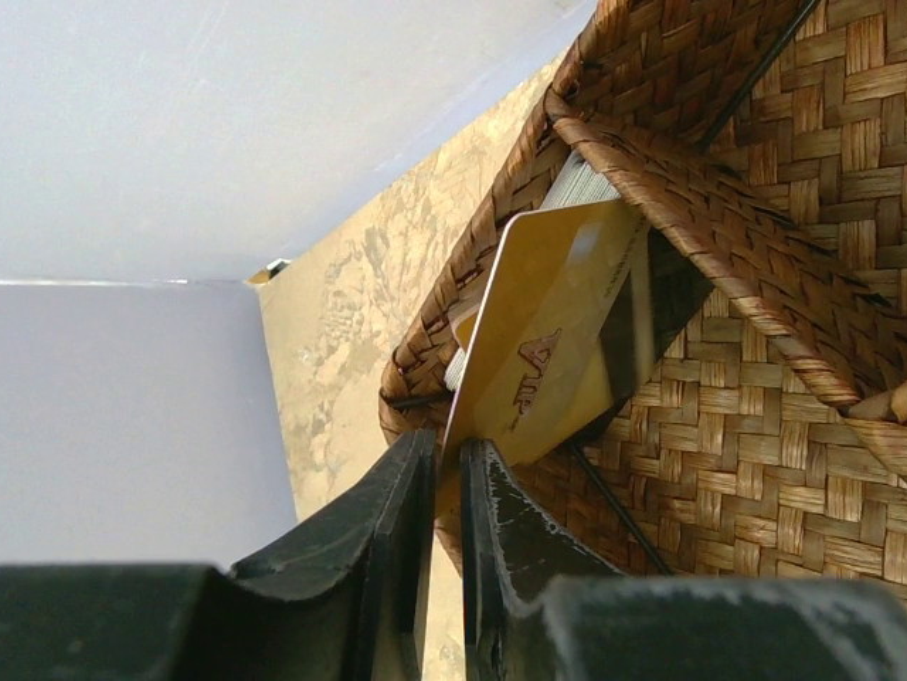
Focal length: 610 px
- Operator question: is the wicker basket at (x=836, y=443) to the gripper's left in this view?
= no
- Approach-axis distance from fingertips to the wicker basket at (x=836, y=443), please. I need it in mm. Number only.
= 12
